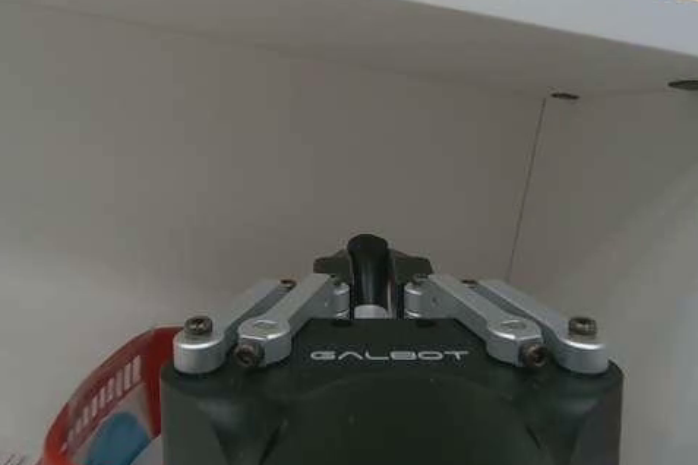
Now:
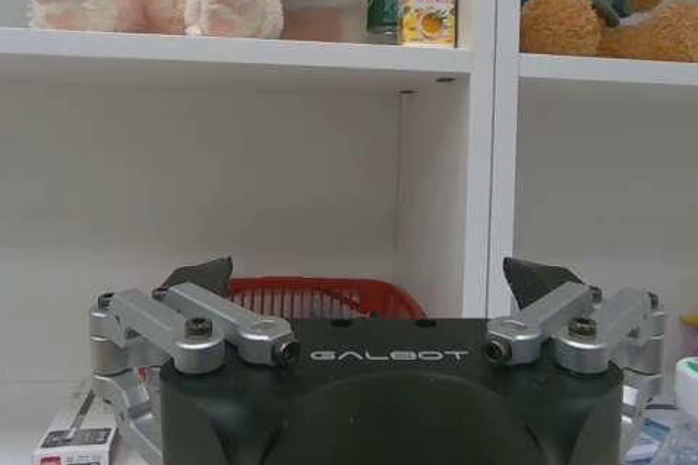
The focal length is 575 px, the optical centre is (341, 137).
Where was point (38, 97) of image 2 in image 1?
[3, 21]
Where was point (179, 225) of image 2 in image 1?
[175, 243]
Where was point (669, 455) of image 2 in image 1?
out of view
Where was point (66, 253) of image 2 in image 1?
[10, 255]
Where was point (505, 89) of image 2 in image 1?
out of view
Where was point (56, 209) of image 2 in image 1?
[5, 189]
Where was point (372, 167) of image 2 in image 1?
[480, 204]
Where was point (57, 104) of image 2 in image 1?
[28, 36]
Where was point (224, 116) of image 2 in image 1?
[266, 90]
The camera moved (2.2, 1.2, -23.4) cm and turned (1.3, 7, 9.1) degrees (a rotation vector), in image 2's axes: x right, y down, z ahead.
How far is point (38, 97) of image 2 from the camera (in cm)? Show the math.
In image 1: (3, 21)
Lens distortion: small
With the camera's turn undone = (3, 21) rotated by (-1.3, -7, -9.1) degrees = (-113, 90)
Shift in x = -113 - 38 = -151 px
Pixels from centre = -113 - 341 = -454 px
Depth = (focal length · move right - pixels from centre · move ahead) / shift = (575 · 2.2 - (-454) · (-23.4)) / (-151) = (1265 - 10623.6) / (-151) = -9358.6 / (-151) = 62.0 cm
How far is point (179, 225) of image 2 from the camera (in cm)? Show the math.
In image 1: (175, 243)
Lens distortion: small
With the camera's turn undone = (175, 243) rotated by (-1.3, -7, -9.1) degrees = (116, 293)
Shift in y = 293 - 225 = 68 px
Pixels from centre = 293 - 137 = 156 px
Depth = (focal length · move down - pixels from centre · move ahead) / shift = (575 · 1.2 - 156 · (-23.4)) / 68 = (690 - (-3650.4)) / 68 = 4340.4 / 68 = 63.8 cm
